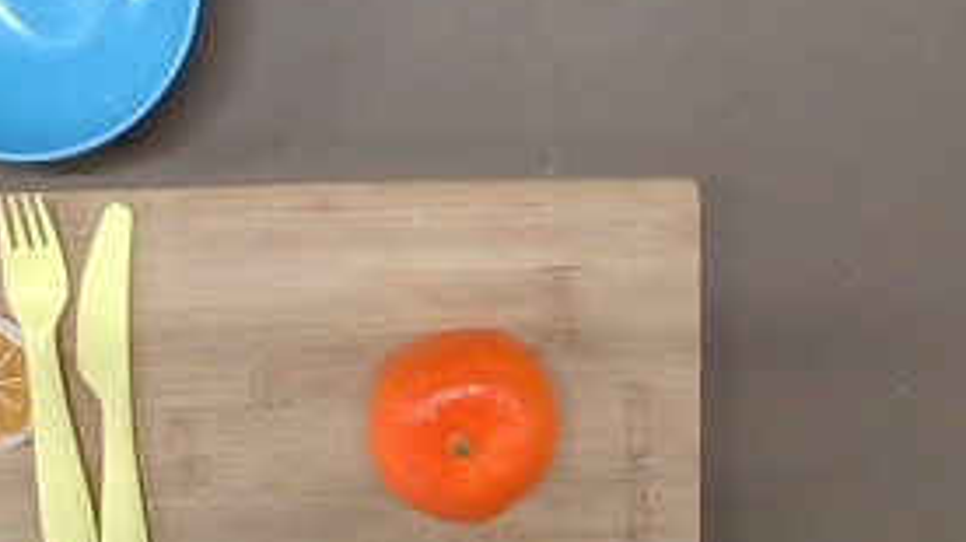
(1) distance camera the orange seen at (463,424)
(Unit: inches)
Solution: 20
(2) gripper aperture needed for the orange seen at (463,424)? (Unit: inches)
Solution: 3
